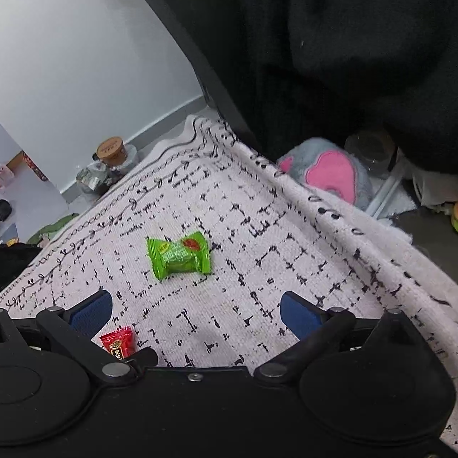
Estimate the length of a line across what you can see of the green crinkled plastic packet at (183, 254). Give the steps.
Physical size ≈ 5.6 cm
Opposite edges: (151, 260), (209, 251)
Size in the image = √((209 − 151)² + (260 − 251)²) = 59 px
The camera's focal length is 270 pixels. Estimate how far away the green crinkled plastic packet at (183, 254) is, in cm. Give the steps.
Distance from the camera = focal length × physical size ÷ size in the image = 270 × 5.6 ÷ 59 = 25.6 cm
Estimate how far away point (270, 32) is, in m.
0.187
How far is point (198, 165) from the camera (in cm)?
33.2
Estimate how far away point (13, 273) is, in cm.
90.2
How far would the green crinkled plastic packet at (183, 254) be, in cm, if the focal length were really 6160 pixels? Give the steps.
Distance from the camera = focal length × physical size ÷ size in the image = 6160 × 5.6 ÷ 59 = 584.7 cm
